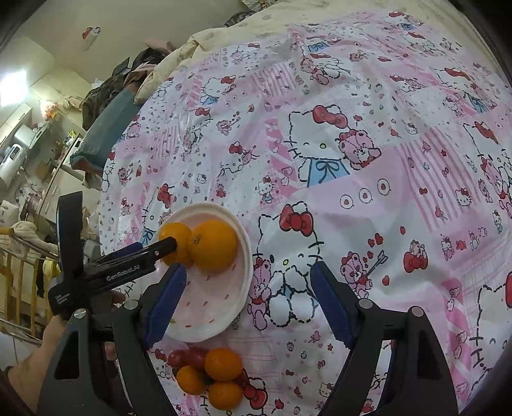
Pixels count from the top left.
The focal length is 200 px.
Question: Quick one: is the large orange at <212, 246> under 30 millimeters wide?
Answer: Nope

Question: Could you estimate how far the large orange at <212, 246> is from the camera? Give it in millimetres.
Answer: 219 millimeters

